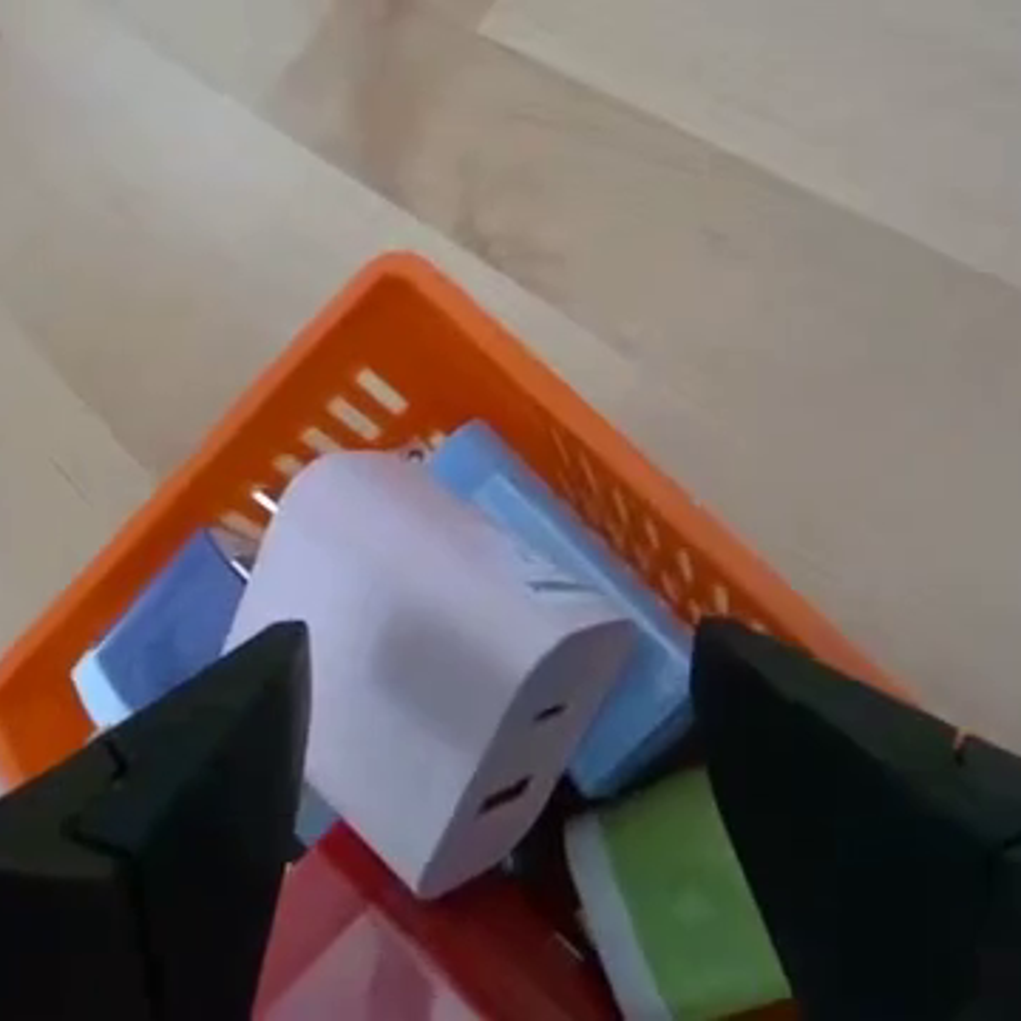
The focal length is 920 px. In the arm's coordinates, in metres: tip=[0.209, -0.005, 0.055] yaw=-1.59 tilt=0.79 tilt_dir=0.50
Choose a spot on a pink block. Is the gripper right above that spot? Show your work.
Pink block: at (429, 682)
Where the gripper would land: (513, 661)
Error right in the image ≈ -0.011 m
Error up in the image ≈ -0.002 m
Image right, in the arm's axes = (cos(yaw), sin(yaw)) = (cos(-1.59), sin(-1.59)) = (-0.019, -1.000)
Image up, in the arm's axes = (-sin(yaw), cos(yaw)) = (1.000, -0.019)
Move = error right · image right + error up · image up = -0.011 · (-0.019, -1.000) + (-0.002) · (1.000, -0.019) = (-0.002, 0.011) m
New position = tip + move = (0.209, -0.005) + (-0.002, 0.011) = (0.207, 0.006) m
Distance to move = √((-0.002)² + 0.011²) = 0.011 m
Lined up (within 0.02 m)? 0.011 < 0.02, so yes
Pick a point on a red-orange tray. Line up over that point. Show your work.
Red-orange tray: at (370, 313)
Where the gripper would land: (513, 661)
Error right in the image ≈ -0.030 m
Error up in the image ≈ 0.060 m
Image right, in the arm's axes = (cos(yaw), sin(yaw)) = (cos(-1.59), sin(-1.59)) = (-0.019, -1.000)
Image up, in the arm's axes = (-sin(yaw), cos(yaw)) = (1.000, -0.019)
Move = error right · image right + error up · image up = -0.030 · (-0.019, -1.000) + 0.060 · (1.000, -0.019) = (0.061, 0.029) m
New position = tip + move = (0.209, -0.005) + (0.061, 0.029) = (0.270, 0.024) m
Distance to move = √(0.061² + 0.029²) = 0.068 m
Lined up already (within 0.02 m)? 0.068 ≥ 0.02, so no
